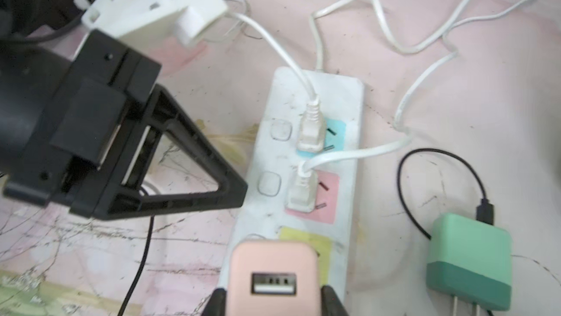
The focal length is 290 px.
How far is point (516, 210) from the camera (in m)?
0.221
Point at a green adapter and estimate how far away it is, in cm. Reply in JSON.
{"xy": [468, 262], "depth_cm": 18.1}
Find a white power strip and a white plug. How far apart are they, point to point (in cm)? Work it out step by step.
White power strip: pixel (321, 227), depth ≈ 19.6 cm
White plug: pixel (301, 200), depth ≈ 19.7 cm
Difference across the image ≈ 2.2 cm
Depth difference = 19.7 - 19.6 = 0.1 cm
Total distance = √(difference across the image² + depth difference²) = √(2.2² + 0.1²) = 2.2 cm
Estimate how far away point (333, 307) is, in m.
0.082
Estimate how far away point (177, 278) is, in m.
0.212
